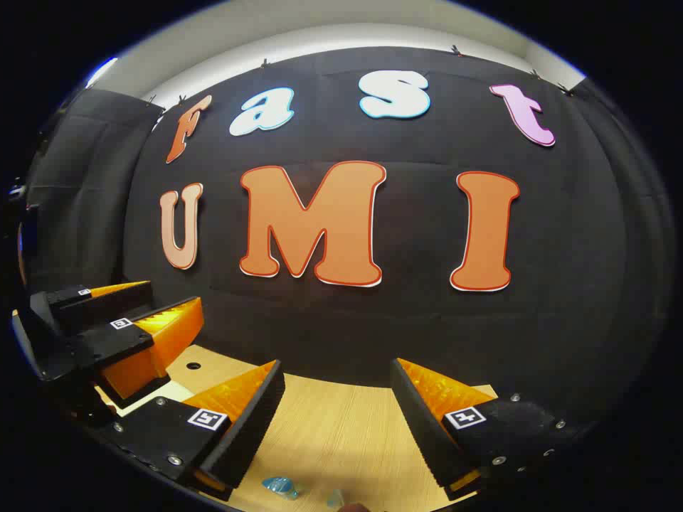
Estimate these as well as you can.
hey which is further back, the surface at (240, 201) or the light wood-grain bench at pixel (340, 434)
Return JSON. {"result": "surface at (240, 201)"}
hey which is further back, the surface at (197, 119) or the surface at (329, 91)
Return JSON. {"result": "surface at (197, 119)"}
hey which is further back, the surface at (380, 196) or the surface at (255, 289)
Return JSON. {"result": "surface at (255, 289)"}
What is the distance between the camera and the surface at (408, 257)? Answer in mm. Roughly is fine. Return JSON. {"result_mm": 459}
